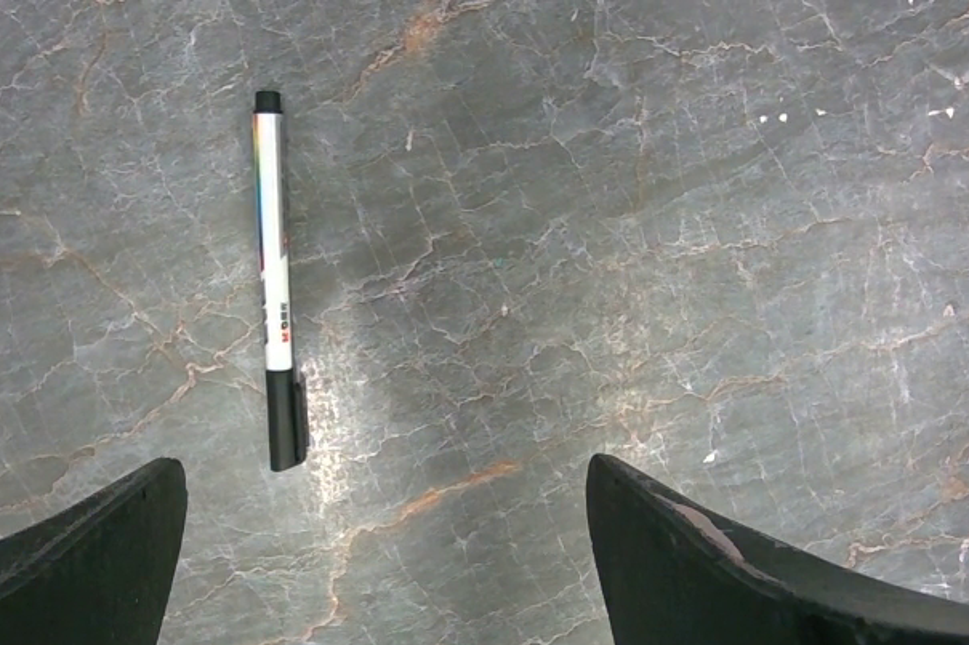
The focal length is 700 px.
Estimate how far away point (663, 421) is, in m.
0.280
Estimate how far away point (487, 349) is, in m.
0.272
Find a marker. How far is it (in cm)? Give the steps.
Location: (289, 439)
Opposite edges: (270, 91), (289, 466)
Span in the image = √((289 - 270)² + (466 - 91)²) = 375 px
Actual span ≈ 14.0 cm
Depth = focal length · actual span / span in the image = 700 · 14.0 / 375 = 26.1 cm
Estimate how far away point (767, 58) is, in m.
0.245
